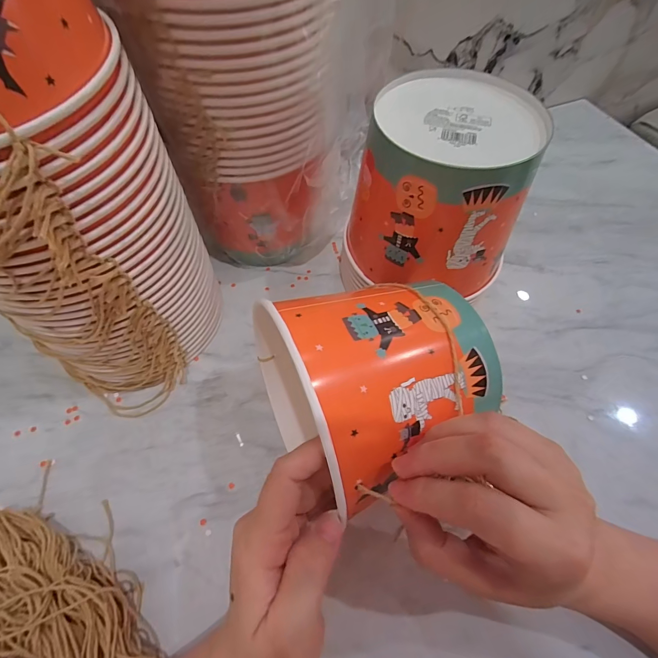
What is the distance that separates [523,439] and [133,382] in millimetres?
330

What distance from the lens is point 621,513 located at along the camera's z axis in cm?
30.9

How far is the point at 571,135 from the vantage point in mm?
561

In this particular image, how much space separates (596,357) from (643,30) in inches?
23.18

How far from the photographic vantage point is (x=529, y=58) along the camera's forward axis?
20.81 inches

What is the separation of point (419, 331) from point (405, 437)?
0.065 metres

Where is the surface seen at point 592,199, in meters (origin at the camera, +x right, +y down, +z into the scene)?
(0.372, -0.182, 0.509)

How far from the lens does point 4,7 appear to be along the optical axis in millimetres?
142

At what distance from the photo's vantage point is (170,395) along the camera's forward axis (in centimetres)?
35.2

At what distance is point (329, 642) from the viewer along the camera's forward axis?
261 millimetres

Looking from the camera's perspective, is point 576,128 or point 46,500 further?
point 576,128

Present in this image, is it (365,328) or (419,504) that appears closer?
(419,504)

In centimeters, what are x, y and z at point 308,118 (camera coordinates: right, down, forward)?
(-1.6, -16.5, 28.3)

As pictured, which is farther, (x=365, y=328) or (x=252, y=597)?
(x=365, y=328)

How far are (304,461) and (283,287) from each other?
260mm

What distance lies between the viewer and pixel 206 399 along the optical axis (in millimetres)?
351

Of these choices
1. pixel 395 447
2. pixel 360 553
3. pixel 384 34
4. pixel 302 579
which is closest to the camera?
pixel 302 579

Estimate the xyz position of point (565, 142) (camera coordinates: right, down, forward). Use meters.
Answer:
(0.364, -0.287, 0.556)

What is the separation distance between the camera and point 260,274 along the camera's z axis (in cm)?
42.8

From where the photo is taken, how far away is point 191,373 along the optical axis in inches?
14.29

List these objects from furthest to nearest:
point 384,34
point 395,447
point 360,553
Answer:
point 384,34 → point 360,553 → point 395,447

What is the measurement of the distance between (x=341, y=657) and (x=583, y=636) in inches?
7.08

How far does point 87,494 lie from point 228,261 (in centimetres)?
26.5
